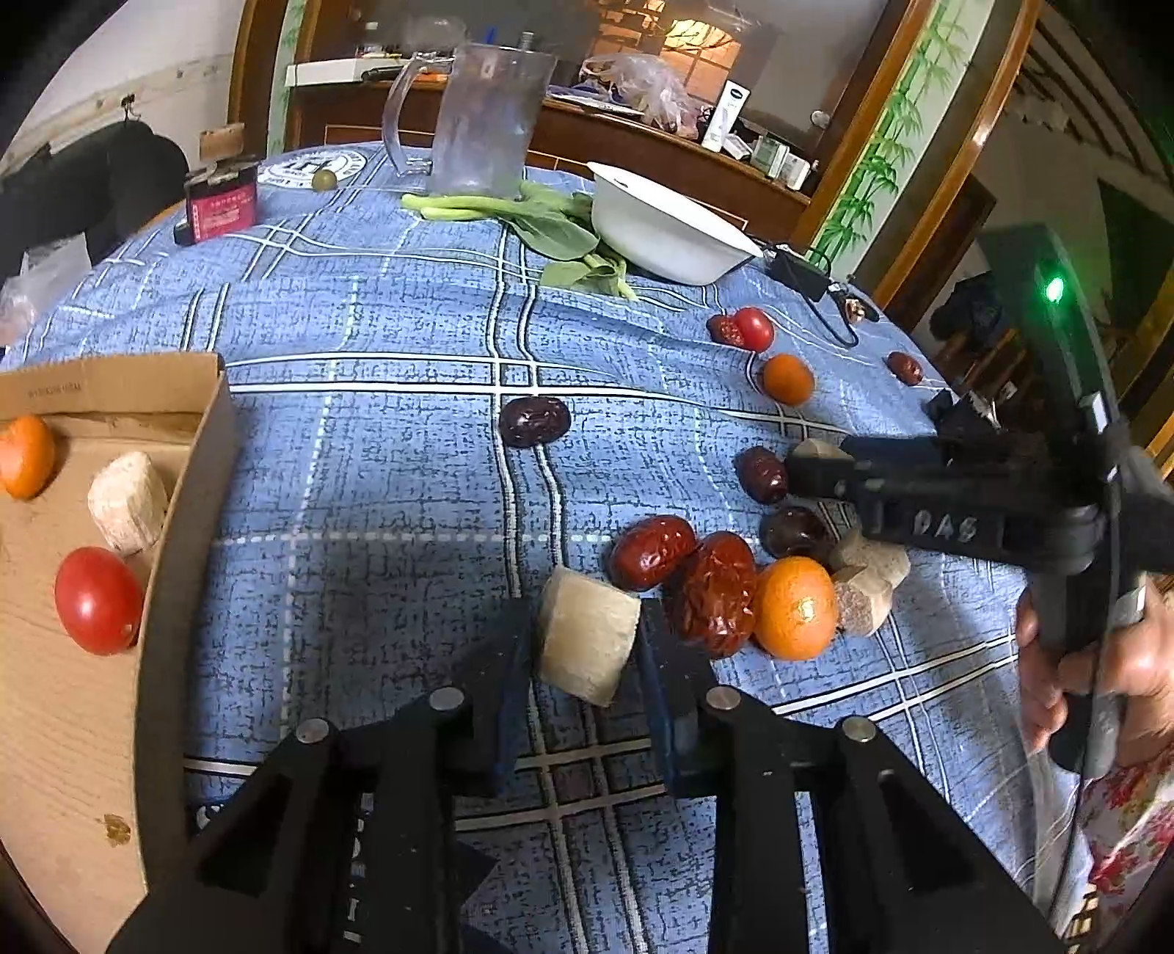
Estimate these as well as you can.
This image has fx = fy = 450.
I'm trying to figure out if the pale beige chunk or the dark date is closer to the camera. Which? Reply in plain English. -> Comparing the pale beige chunk with the dark date, the nearer to the camera is the pale beige chunk.
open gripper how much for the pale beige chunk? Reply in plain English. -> The pale beige chunk is roughly 2.4cm across.
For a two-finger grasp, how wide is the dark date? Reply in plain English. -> The width across the dark date works out to 1.9cm.
